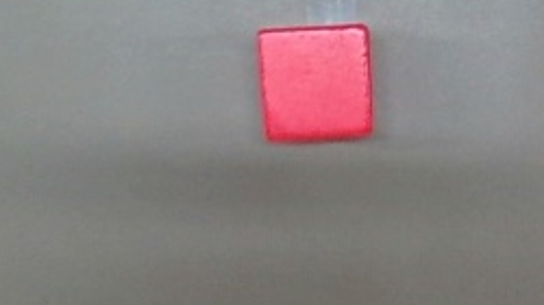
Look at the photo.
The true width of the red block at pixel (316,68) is 1.9 inches.
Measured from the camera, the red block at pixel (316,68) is 14.7 inches away.
